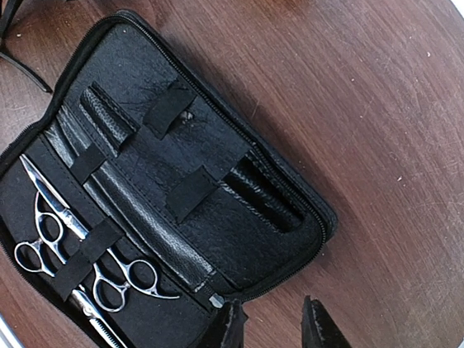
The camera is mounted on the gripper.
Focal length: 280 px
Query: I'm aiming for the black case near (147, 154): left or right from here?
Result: left
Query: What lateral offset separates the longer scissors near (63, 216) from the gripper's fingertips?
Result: 0.156 metres to the left
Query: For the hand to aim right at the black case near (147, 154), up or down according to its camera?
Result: up
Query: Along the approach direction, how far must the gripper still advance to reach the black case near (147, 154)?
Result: roughly 0.104 metres
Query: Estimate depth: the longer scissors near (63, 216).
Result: roughly 0.169 metres
